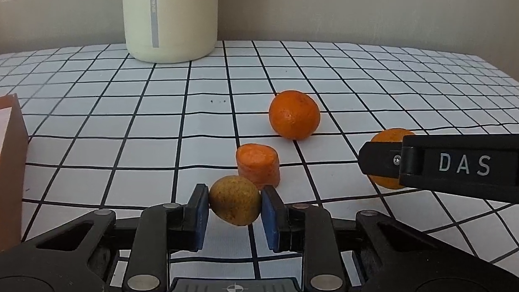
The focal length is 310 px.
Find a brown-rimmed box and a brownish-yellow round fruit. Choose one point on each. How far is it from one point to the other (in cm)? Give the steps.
Brown-rimmed box: at (0, 219), depth ≈ 12.3 cm
Brownish-yellow round fruit: at (234, 195), depth ≈ 13.8 cm
Gap in the image plane ≈ 12.4 cm
Depth gap = 13.8 - 12.3 = 1.5 cm
Total distance = √(gap in the image plane² + depth gap²) = √(12.4² + 1.5²) = 12.5 cm
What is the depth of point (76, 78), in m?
0.357
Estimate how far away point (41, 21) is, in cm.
47.9
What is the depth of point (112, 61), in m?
0.410
